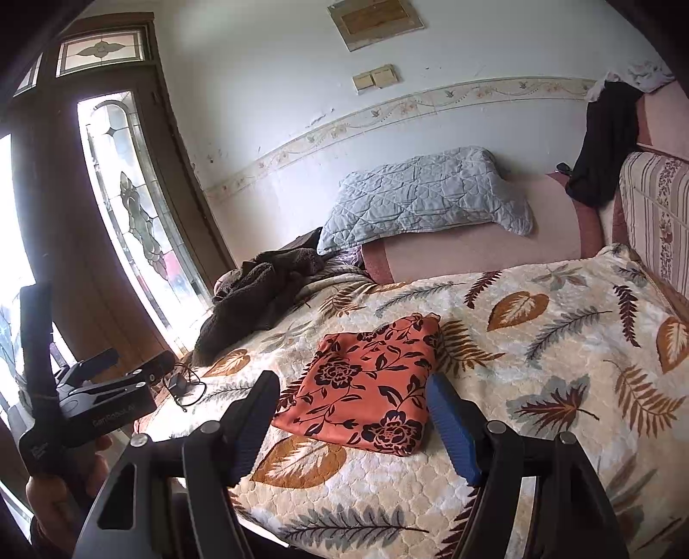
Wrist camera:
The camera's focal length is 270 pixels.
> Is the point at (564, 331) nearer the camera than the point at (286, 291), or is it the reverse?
The point at (564, 331)
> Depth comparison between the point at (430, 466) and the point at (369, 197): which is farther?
The point at (369, 197)
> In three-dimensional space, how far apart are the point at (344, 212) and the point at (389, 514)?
Approximately 0.773 m
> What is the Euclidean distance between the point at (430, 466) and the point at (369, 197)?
Approximately 0.733 m
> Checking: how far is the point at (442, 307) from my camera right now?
Approximately 0.609 m
